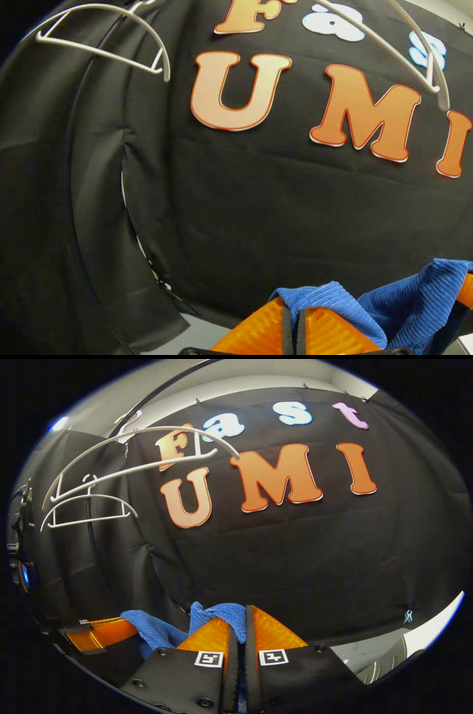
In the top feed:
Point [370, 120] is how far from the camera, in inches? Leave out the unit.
23.0
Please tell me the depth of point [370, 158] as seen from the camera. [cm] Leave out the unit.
60.0
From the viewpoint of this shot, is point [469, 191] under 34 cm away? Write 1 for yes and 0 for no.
0
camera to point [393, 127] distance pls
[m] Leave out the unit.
0.564
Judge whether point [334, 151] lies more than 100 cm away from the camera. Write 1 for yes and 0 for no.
0
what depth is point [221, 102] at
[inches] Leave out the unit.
27.4
